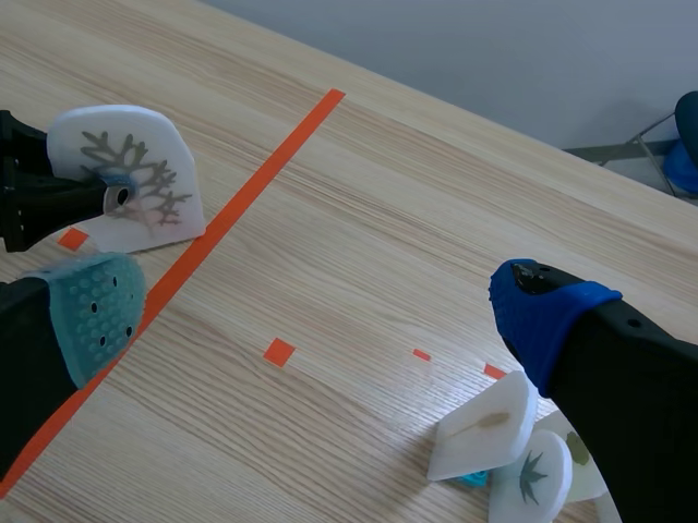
Check whether the distance from the camera to the spot at pixel (413, 427) is below 20 inches. Yes or no?
yes
I'm trying to tell which is farther from the camera, the spot at pixel (678, 174) or the spot at pixel (286, 33).
spot at pixel (678, 174)
Would the spot at pixel (398, 454) be more than 5.4 inches from the camera in this shot? Yes or no?
yes
Does the spot at pixel (521, 339) fall at a range of less than 2 inches from the camera? Yes or no?
no
What's the depth of the spot at pixel (458, 229) in this frame? (Unit: inches) Digits only.
18
If I drew a straight line from the spot at pixel (458, 229) to the spot at pixel (286, 33), how long would it be? (Unit: inches) Digits only.
30
